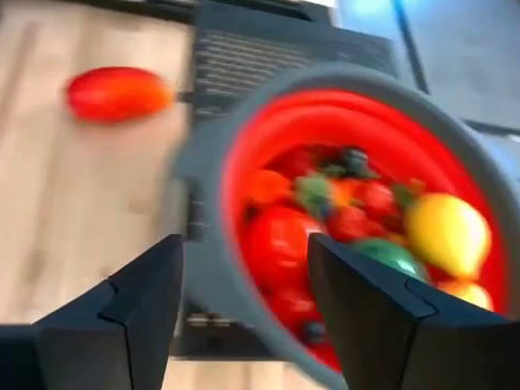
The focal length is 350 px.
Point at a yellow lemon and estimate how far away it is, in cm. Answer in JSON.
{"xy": [449, 232], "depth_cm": 20.9}
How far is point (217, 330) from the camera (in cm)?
22.2
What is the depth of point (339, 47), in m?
0.357
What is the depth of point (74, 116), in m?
0.408
